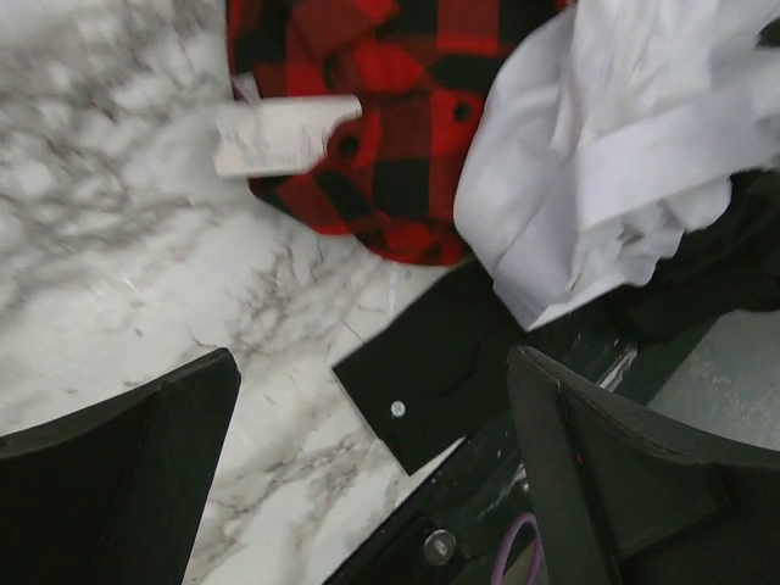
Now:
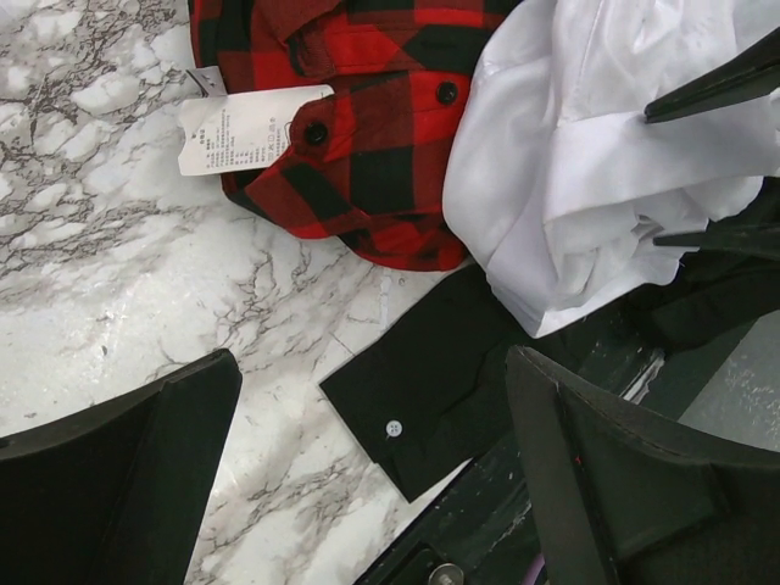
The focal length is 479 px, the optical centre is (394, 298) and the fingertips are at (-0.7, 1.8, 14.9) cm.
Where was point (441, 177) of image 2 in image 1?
[454, 185]
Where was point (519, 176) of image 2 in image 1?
[528, 187]
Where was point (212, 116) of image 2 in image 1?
[246, 120]
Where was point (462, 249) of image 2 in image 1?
[464, 247]
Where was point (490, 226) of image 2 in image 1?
[496, 229]
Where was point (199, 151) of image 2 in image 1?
[234, 153]
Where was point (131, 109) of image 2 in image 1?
[163, 107]
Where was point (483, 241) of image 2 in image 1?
[489, 243]
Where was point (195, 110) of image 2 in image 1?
[230, 114]
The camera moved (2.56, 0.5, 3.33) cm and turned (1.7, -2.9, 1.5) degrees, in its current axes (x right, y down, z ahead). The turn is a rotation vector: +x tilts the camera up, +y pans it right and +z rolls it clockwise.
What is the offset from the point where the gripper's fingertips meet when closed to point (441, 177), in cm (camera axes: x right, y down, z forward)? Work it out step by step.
In image 1: (454, 185)
Lens distortion: small
With the camera's turn undone = (454, 185) rotated by (-1.7, 2.9, -1.5) degrees = (476, 197)
Shift in x = 476 - 441 = 35 px
Pixels from centre = 476 - 394 = 82 px
Depth = (focal length · move right - pixels from centre · move ahead) / shift = (479 · 2.56 - 82 · 3.33) / 35 = (1226.24 - 273.06) / 35 = 953.18 / 35 = 27.2 cm
Right of the camera = (x - centre x) · depth / focal length = (441 - 394) · 27.2 / 479 = 2.7 cm
Down from the camera = (y - centre y) · depth / focal length = (177 - 298) · 27.2 / 479 = -6.9 cm
Offset = (right, down, depth) - fingertips = (2.7, -6.9, 27.2) - (-0.7, 1.8, 14.9) = (3.4, -8.7, 12.3) cm
Would closing now pinch that exact spot? no
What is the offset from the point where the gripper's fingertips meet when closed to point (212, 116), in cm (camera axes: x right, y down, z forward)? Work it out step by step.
In image 1: (246, 120)
Lens distortion: small
With the camera's turn undone = (246, 120) rotated by (-1.7, 2.9, -1.5) degrees = (269, 142)
Shift in x = 269 - 212 = 57 px
Pixels from centre = 269 - 394 = -125 px
Depth = (focal length · move right - pixels from centre · move ahead) / shift = (479 · 2.56 - (-125) · 3.33) / 57 = (1226.24 - (-416.25)) / 57 = 1642.49 / 57 = 28.8 cm
Right of the camera ≈ -11.1 cm
Down from the camera ≈ -11.1 cm
Offset = (right, down, depth) - fingertips = (-11.1, -11.1, 28.8) - (-0.7, 1.8, 14.9) = (-10.4, -12.9, 13.9) cm
Would closing now pinch that exact spot? no
